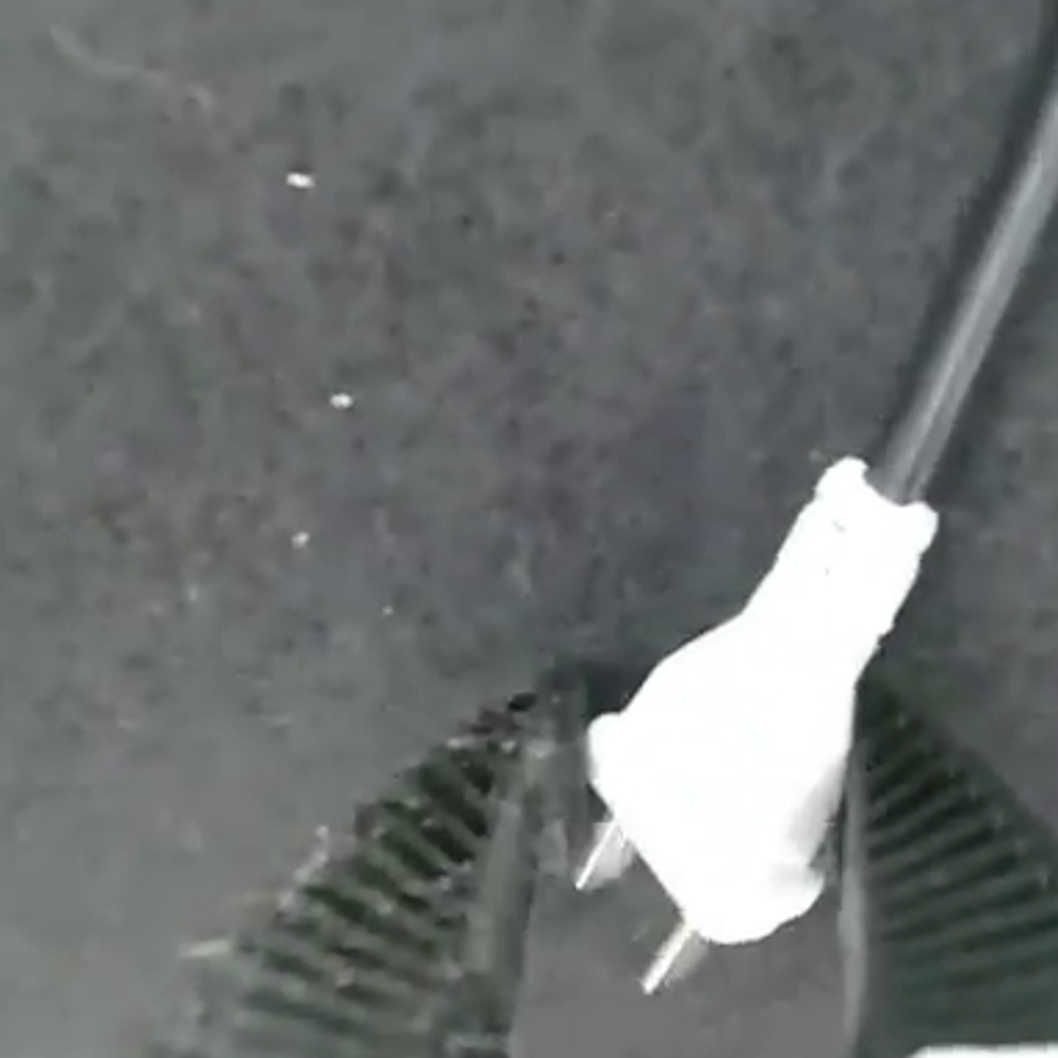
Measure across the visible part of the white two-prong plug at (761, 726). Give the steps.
Real size ≈ 2.0 cm
Opposite edges: (642, 689), (847, 754)
Apparent size = √((847 − 642)² + (754 − 689)²) = 215 px
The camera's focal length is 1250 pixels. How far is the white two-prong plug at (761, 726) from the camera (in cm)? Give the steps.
Depth = focal length × real size ÷ apparent size = 1250 × 2.0 ÷ 215 = 11.6 cm
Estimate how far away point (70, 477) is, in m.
0.12
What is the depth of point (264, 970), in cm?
9.0
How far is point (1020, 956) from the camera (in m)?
0.09
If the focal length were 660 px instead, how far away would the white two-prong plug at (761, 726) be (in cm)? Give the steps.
Depth = focal length × real size ÷ apparent size = 660 × 2.0 ÷ 215 = 6.1 cm
